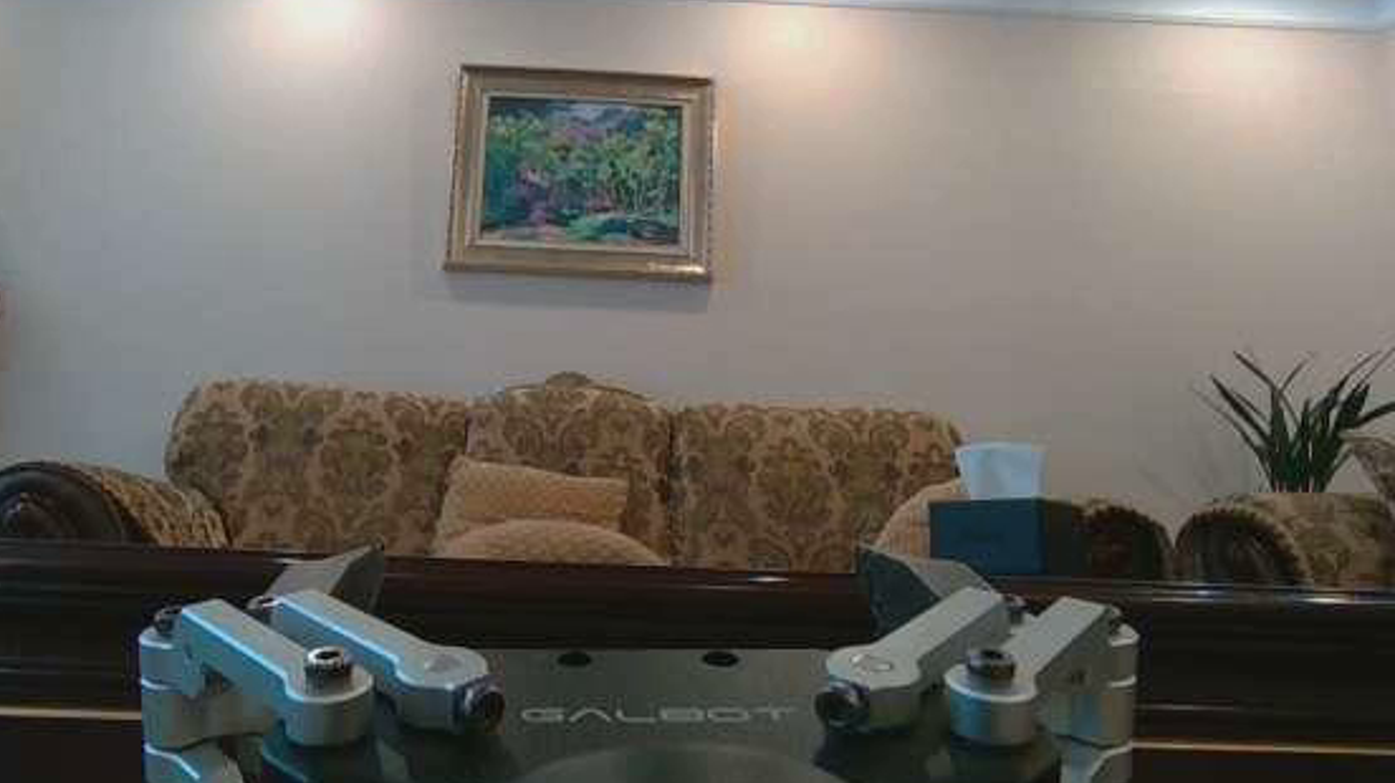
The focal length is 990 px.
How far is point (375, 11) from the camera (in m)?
3.07
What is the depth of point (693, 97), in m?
3.00
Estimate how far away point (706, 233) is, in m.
2.91
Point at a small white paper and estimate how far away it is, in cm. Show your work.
Location: (999, 468)
Endpoints: (959, 471), (1042, 471)
Size in pixels = 1042 - 959 = 83 px
Physical size: about 8.9 cm
Distance from the camera = focal length * physical size / size in pixels = 990 * 8.9 / 83 = 106.2 cm
